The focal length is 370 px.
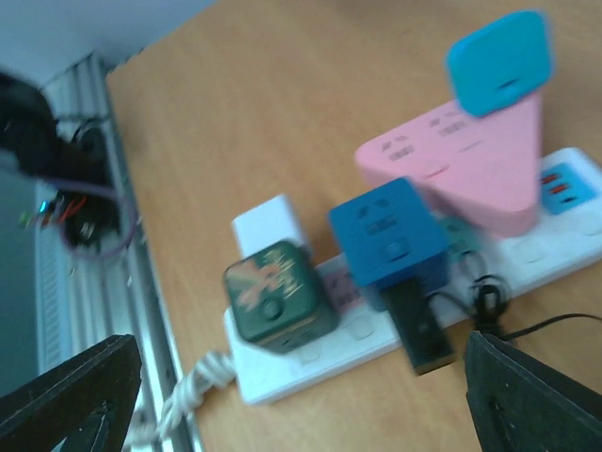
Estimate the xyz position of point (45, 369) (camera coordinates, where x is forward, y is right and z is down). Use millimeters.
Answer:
(374, -258, 150)

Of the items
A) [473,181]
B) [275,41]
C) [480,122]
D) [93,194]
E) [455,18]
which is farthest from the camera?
[275,41]

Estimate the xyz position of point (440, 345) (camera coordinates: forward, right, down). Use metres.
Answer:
(0.202, 0.078, 0.067)

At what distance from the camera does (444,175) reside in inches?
10.28

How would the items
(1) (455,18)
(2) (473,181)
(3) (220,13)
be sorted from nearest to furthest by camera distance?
1. (2) (473,181)
2. (1) (455,18)
3. (3) (220,13)

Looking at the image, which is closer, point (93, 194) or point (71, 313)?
point (71, 313)

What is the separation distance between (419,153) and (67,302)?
395 millimetres

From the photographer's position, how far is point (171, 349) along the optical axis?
0.350m

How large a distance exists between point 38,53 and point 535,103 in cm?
74.9

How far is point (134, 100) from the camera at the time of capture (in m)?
0.552

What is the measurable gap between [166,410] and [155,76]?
0.472m

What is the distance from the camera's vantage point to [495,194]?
23.9 centimetres

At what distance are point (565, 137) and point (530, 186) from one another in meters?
0.116

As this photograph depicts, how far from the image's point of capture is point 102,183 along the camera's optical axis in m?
0.468

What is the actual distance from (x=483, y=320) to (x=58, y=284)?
437 mm

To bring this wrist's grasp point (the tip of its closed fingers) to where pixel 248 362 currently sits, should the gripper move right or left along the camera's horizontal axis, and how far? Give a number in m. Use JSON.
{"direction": "left", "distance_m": 0.038}

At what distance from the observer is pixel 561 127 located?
31.1cm

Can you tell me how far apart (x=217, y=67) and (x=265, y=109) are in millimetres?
132

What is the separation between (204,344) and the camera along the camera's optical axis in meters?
0.332

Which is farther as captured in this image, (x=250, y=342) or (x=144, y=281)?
(x=144, y=281)

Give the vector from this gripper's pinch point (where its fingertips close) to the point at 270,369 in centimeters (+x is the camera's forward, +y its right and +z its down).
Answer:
(17.6, -2.1, 7.4)

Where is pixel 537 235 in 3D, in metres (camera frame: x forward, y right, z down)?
(0.248, 0.162, 0.009)

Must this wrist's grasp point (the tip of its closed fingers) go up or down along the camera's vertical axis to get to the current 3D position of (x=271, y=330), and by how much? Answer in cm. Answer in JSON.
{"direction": "down", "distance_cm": 3.2}

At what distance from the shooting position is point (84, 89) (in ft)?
2.015

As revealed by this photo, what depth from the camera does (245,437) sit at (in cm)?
28.4

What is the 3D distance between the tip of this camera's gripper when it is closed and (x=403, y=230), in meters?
0.144

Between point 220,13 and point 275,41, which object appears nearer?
point 275,41
